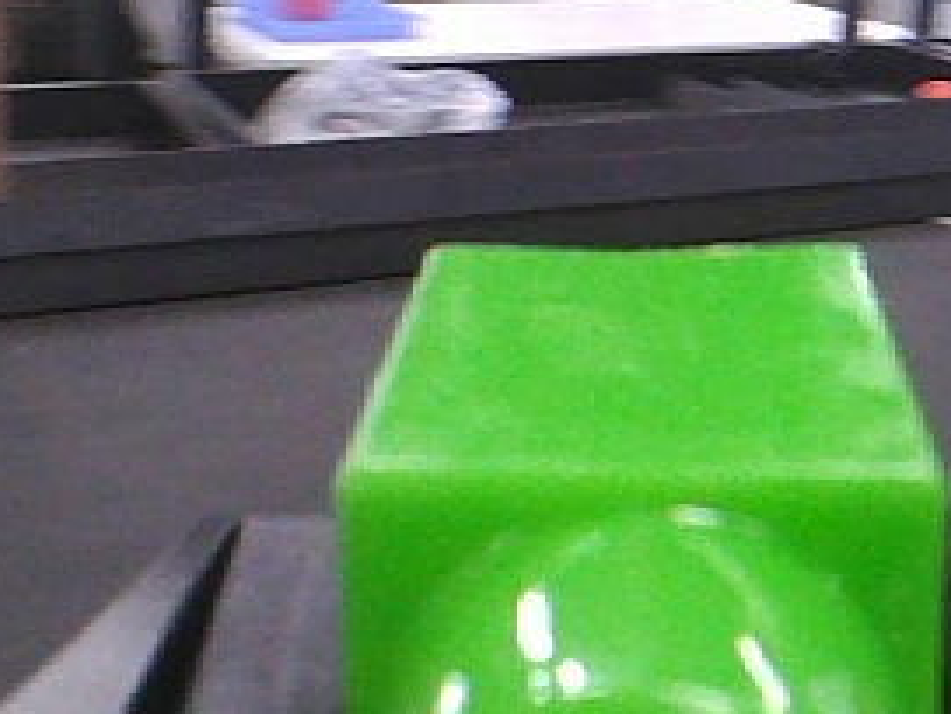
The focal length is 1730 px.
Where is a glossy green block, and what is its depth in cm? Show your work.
Position in the image: (645, 488)
Endpoints: (347, 647), (938, 647)
Apparent size = 938 − 347 = 591 px
True size ≈ 3.3 cm
Depth = focal length × true size / apparent size = 1730 × 3.3 / 591 = 9.7 cm
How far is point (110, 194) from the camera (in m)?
1.082
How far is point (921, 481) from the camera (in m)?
0.100
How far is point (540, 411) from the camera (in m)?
0.105
